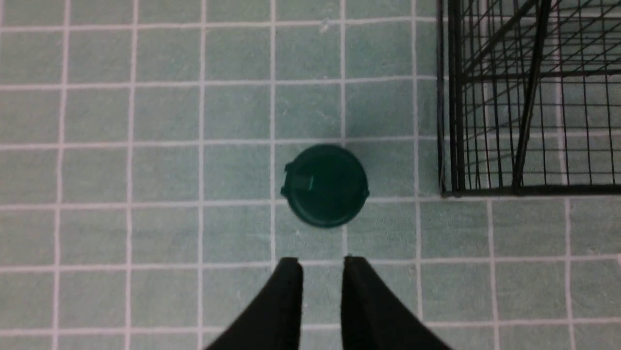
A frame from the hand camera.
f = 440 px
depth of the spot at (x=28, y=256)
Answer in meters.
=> Approximately 0.29m.
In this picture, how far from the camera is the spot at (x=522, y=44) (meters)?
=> Maybe 0.29m.
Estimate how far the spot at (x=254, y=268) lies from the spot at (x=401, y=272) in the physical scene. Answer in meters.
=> Roughly 0.10m.
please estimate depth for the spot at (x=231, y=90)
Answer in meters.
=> Roughly 0.30m from the viewpoint.
